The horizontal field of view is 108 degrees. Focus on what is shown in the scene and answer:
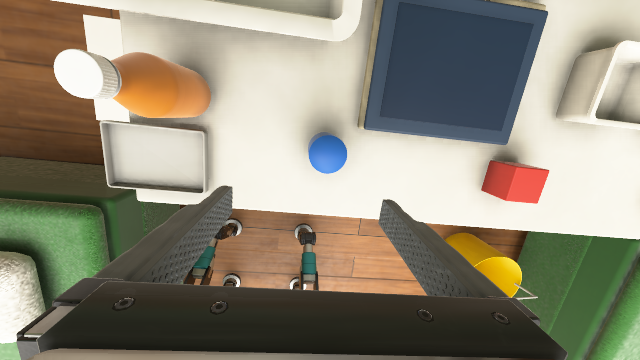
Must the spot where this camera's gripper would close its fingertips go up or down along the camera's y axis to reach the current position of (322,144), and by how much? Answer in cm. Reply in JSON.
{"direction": "up", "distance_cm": 6.5}

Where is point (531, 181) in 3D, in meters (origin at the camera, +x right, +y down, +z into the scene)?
(0.291, 0.002, 0.326)

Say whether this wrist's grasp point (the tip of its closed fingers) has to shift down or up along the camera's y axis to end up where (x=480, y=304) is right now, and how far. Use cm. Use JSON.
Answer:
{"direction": "down", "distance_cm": 1.8}

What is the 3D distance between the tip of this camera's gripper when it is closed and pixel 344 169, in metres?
0.160

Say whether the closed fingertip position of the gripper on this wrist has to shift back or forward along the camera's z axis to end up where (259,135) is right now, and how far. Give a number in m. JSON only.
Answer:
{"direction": "forward", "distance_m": 0.127}

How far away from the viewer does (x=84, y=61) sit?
0.520 feet

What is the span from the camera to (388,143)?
1.146 feet

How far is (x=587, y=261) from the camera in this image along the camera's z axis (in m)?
1.034

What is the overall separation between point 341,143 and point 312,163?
4.3cm

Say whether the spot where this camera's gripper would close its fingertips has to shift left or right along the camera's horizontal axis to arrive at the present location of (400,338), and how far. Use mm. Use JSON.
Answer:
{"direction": "right", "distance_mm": 31}

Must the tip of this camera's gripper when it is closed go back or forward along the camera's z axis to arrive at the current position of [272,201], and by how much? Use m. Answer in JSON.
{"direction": "forward", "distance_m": 0.155}

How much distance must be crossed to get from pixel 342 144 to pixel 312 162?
0.140 feet

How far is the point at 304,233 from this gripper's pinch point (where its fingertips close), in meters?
0.883

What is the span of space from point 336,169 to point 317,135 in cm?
5.6

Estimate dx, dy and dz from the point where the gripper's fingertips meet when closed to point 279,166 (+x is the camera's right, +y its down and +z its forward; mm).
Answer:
(-50, -42, 141)

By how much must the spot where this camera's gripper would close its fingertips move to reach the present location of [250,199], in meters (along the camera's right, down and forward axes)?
(-0.095, 0.007, 0.151)

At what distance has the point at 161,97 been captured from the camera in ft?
0.717

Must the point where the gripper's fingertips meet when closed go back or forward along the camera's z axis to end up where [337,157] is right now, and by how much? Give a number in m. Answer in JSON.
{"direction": "forward", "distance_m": 0.080}

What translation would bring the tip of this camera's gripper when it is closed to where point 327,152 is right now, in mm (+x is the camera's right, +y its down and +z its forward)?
(19, -55, 78)

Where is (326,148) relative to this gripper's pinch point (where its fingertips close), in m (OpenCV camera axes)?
(0.018, -0.060, 0.076)
